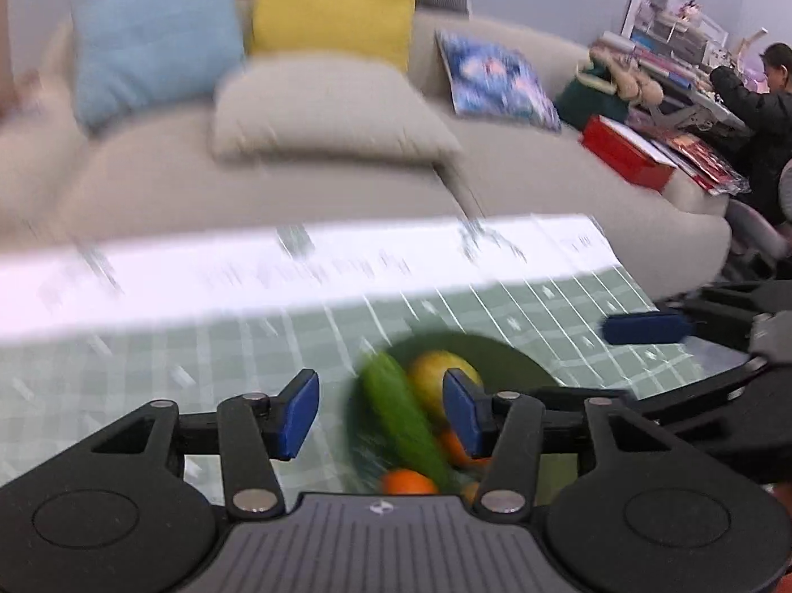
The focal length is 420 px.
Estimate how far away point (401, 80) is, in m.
0.876
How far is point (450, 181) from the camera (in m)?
0.795
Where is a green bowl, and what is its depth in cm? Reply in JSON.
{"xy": [502, 368], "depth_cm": 36.7}
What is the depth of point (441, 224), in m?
0.643
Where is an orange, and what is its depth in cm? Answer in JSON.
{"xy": [402, 480], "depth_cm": 27.1}
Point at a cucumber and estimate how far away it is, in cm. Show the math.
Position in the image: (386, 385)
Opposite edges: (386, 434), (425, 416)
Size in the image = √((425 - 386)² + (434 - 416)²) = 43 px
Physical size ≈ 3.2 cm
Depth = focal length · physical size / size in the image = 420 · 3.2 / 43 = 31.3 cm
